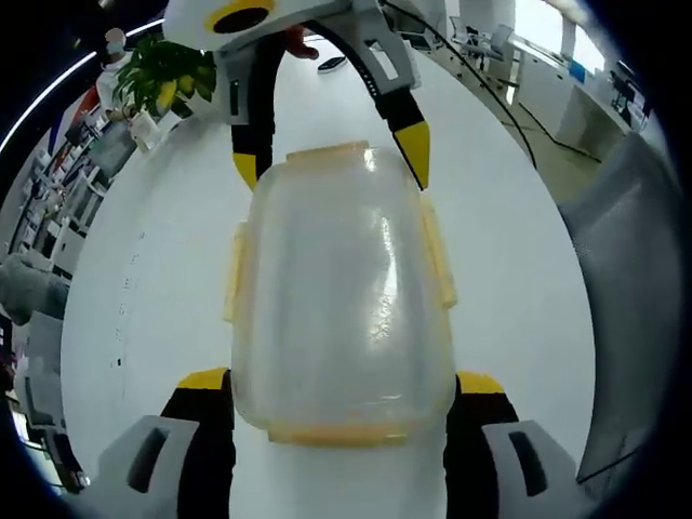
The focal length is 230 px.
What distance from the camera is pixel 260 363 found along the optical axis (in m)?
0.095

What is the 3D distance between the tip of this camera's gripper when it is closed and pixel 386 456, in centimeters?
9.7

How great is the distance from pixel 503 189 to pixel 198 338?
0.360 m

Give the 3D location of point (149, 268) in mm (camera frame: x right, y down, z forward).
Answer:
(-283, 1, 247)

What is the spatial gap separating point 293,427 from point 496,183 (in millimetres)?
283

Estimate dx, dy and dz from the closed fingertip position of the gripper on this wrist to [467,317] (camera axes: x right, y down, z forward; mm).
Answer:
(101, -12, 33)

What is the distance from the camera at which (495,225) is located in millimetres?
183

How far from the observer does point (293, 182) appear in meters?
0.134

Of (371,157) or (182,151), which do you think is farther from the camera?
(182,151)

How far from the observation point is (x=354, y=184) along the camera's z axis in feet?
0.408

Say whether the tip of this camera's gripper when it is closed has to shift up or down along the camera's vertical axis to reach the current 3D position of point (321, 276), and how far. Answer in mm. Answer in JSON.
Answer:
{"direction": "up", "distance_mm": 47}

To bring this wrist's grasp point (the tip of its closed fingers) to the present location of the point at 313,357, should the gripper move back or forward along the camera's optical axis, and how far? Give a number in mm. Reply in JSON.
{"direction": "back", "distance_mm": 32}

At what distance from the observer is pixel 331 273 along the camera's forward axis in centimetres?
10.5

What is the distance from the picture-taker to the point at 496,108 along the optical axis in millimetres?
1405

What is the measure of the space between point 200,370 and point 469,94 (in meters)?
0.590

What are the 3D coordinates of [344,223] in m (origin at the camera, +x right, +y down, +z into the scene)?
(0.001, -0.023, 0.115)

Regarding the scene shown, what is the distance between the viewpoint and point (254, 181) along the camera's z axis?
15.2 cm

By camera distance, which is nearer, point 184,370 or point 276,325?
point 276,325

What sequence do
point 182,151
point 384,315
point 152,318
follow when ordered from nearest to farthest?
point 384,315
point 152,318
point 182,151

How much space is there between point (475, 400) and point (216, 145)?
1.619ft

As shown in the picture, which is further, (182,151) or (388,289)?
(182,151)

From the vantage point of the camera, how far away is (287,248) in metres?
0.115

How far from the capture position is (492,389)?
0.073 m

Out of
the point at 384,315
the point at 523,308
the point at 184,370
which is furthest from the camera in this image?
the point at 184,370

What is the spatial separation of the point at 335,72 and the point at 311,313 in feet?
1.909

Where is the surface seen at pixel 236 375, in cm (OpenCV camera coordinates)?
(-5.2, 5.3, 9.5)
